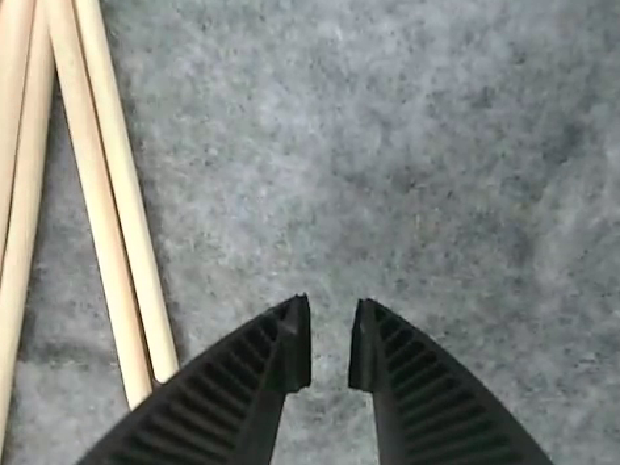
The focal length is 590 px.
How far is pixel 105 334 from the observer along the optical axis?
0.151 m

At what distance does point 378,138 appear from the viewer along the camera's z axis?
0.443ft

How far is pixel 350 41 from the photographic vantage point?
5.26 inches

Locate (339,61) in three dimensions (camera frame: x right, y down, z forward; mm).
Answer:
(7, -39, 135)

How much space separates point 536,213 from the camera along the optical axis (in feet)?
0.427

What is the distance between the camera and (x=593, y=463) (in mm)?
133

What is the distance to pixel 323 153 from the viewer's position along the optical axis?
0.138 m

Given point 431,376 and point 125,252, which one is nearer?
point 431,376

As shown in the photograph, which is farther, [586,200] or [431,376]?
[586,200]

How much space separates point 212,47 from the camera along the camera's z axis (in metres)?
0.139

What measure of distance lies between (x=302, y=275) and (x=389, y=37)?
58 millimetres

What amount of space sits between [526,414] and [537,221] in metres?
0.045

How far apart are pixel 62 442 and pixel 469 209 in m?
0.116

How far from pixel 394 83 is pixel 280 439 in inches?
3.51

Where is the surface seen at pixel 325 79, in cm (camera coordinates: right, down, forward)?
(0.3, -3.5, 13.6)

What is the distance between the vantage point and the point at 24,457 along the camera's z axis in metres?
0.157

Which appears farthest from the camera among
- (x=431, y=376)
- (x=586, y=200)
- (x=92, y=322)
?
(x=92, y=322)

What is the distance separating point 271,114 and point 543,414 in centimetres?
9.4

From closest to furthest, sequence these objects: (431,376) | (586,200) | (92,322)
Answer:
1. (431,376)
2. (586,200)
3. (92,322)

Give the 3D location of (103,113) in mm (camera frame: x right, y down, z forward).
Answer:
(-47, -27, 140)

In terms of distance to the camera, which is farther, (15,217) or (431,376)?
(15,217)

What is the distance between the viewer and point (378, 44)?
133 mm
